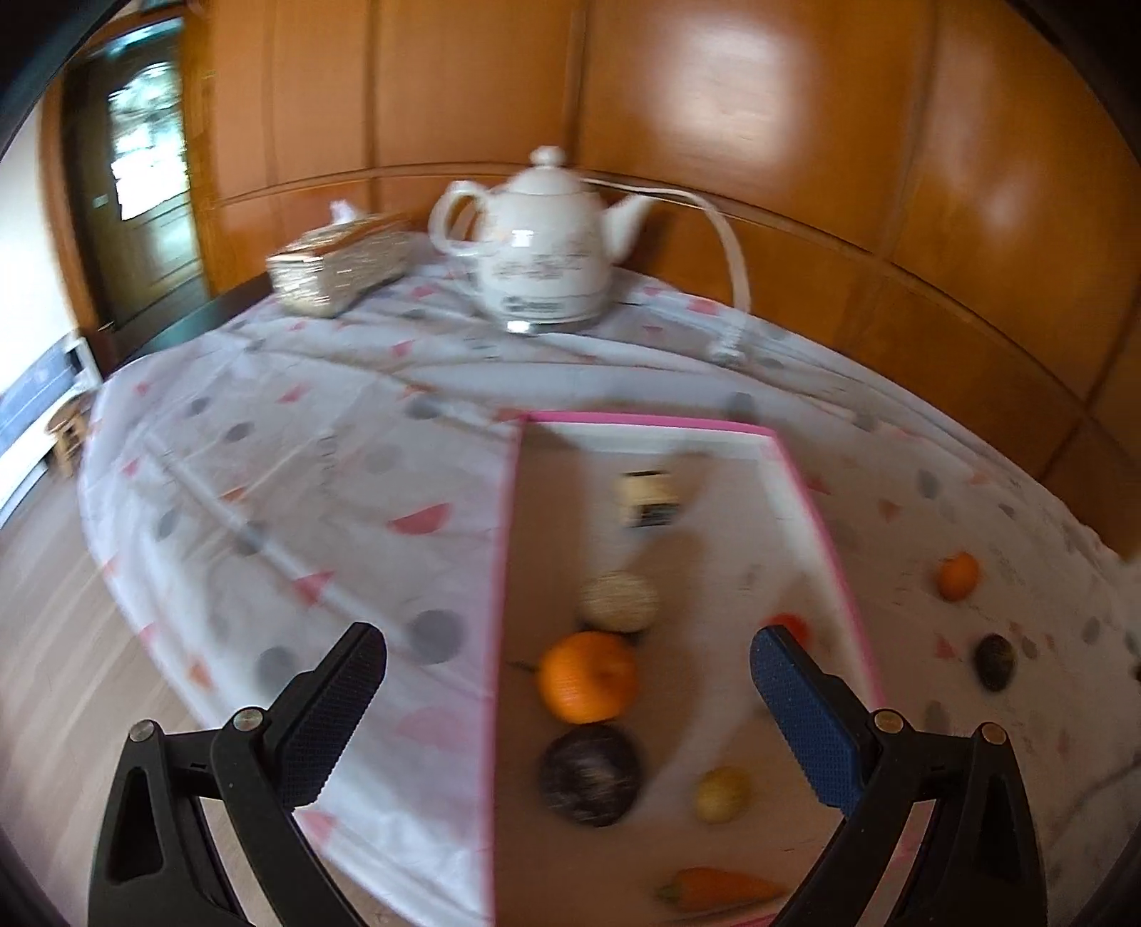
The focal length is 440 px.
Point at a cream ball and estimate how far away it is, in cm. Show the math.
Position in the image: (617, 603)
Endpoints: (584, 596), (659, 608)
Size in pixels = √((659 − 584)² + (608 − 596)²) = 76 px
True size ≈ 3.5 cm
Distance from the camera = focal length × true size / size in pixels = 440 × 3.5 / 76 = 20.3 cm
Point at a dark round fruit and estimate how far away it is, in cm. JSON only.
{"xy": [589, 774], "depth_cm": 14.6}
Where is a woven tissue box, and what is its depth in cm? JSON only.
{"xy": [343, 268], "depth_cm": 43.8}
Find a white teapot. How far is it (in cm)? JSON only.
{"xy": [546, 243], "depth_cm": 36.3}
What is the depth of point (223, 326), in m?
0.465
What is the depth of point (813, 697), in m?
0.073
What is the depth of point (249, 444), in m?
0.296
